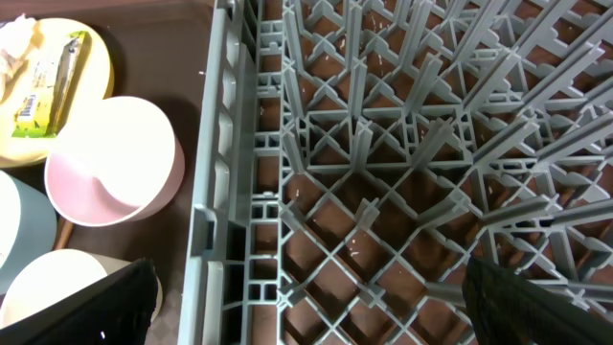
Input: The gripper needs to line up with the pink bowl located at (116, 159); what side-to-side move does that take?
1. left 190 millimetres
2. right 190 millimetres
Output: 1
Input: How much further along its pointing direction must the tool tip go to reach the level of the pink bowl?
1. 215 millimetres
2. 139 millimetres
3. 90 millimetres
Output: 1
